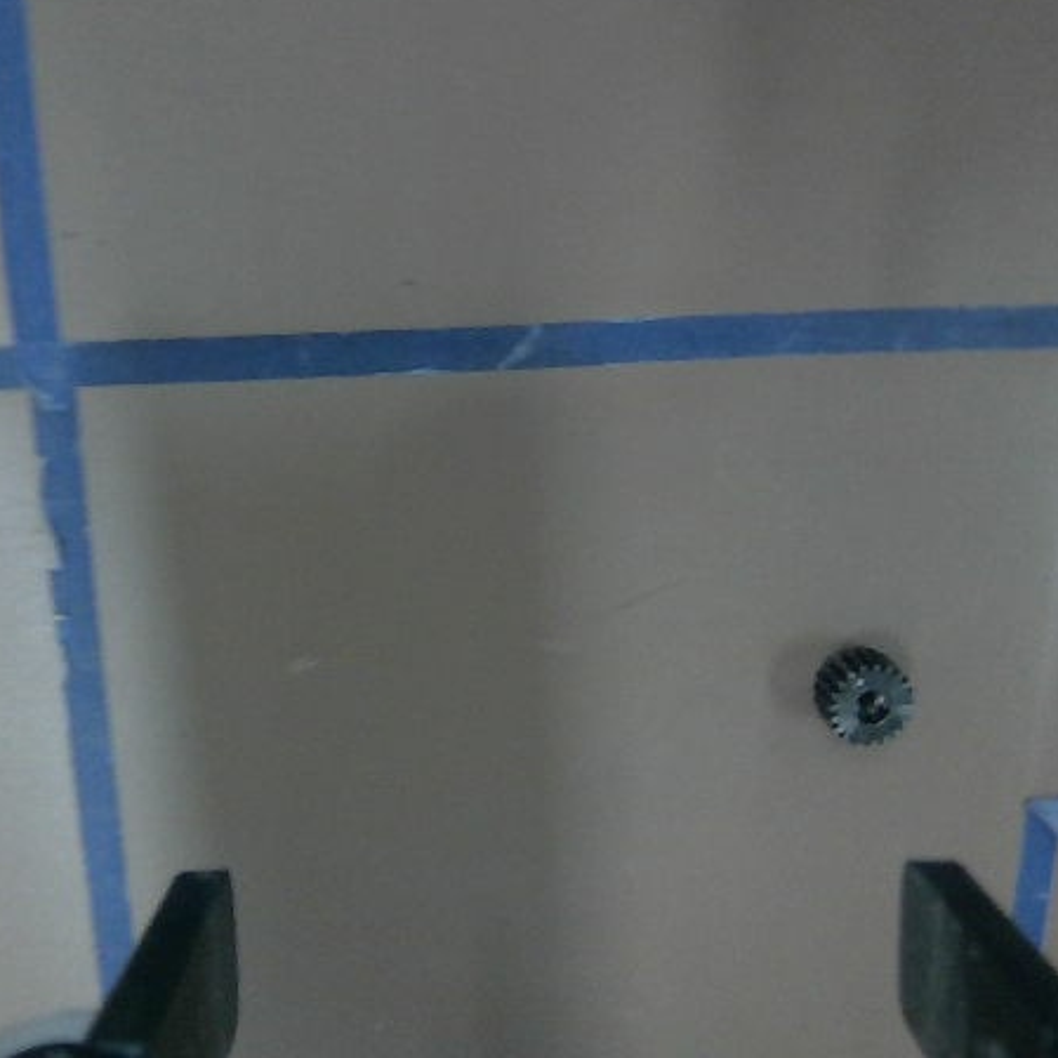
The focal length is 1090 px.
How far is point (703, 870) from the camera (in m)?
0.284
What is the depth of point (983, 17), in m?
0.231
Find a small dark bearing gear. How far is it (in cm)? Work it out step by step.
Location: (863, 698)
Edges: (827, 659), (898, 731)
Apparent span = sqrt((898 - 827)^2 + (731 - 659)^2) = 101 px
Physical span: about 2.4 cm
Depth = focal length * physical span / apparent span = 1090 * 2.4 / 101 = 25.9 cm
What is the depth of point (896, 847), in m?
0.286
